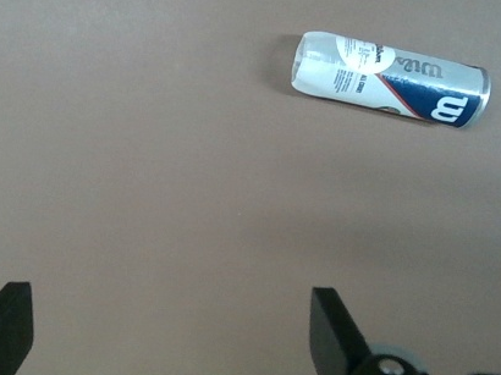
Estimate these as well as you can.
Q: Quick one: lateral offset from the jaws to the can? Use centimetres. A rough figure will do.
A: right by 20 cm
Q: If the end effector travels 20 cm straight along where it's pointed, does it stop short of the can? Answer yes or no.
A: yes
